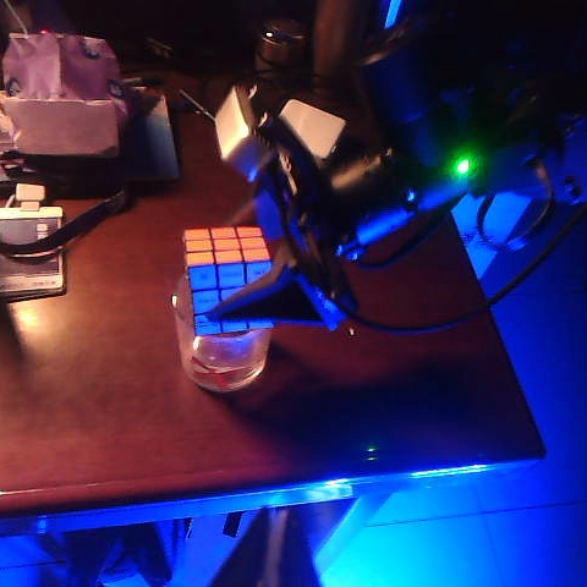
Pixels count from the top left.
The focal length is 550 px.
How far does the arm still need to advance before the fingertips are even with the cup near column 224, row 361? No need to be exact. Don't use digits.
Two hundred ninety-six millimetres
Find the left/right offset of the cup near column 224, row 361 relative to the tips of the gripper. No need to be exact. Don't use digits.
Seventy-eight millimetres to the left
